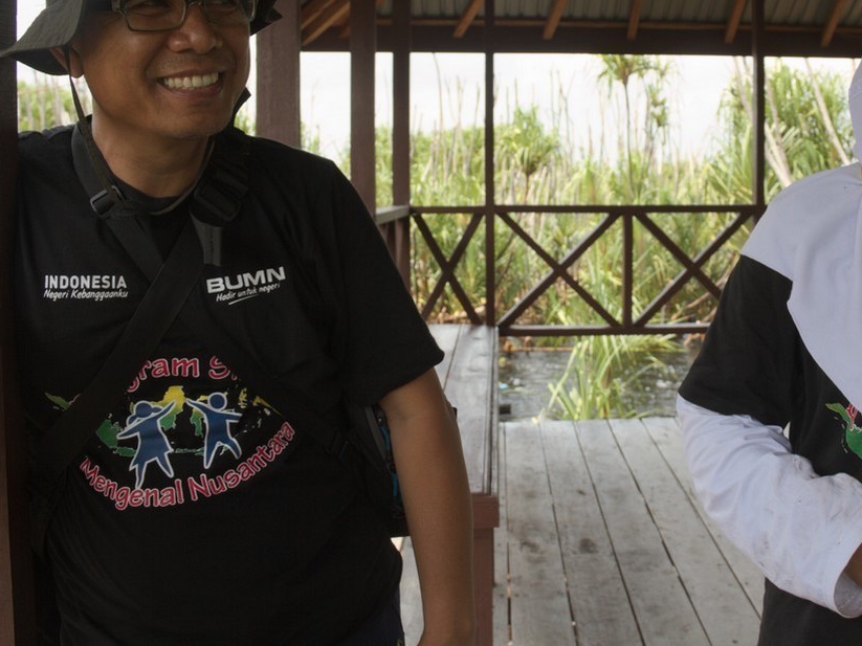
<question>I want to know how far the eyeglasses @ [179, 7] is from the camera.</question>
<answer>About 1.26 m.</answer>
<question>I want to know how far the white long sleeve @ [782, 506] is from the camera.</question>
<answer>About 1.30 m.</answer>
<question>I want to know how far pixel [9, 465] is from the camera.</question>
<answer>About 1.21 m.</answer>
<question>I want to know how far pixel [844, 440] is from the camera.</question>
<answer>About 1.33 m.</answer>
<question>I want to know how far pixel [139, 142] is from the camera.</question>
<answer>About 1.27 m.</answer>
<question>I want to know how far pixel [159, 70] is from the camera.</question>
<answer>About 1.25 m.</answer>
